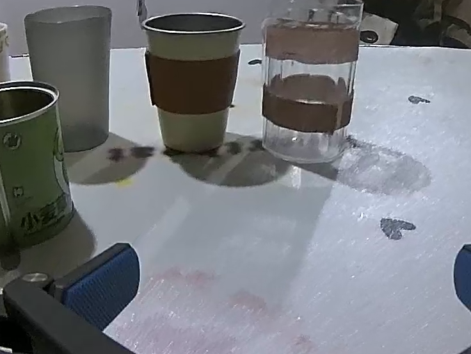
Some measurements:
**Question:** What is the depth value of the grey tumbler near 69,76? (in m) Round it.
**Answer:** 0.35 metres

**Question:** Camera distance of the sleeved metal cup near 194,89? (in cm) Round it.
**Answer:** 37 centimetres

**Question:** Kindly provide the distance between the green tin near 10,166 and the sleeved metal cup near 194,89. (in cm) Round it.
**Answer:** 16 centimetres

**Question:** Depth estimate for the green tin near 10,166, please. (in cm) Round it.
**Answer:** 24 centimetres

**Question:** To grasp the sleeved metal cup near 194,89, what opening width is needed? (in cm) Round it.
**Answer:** 7 centimetres

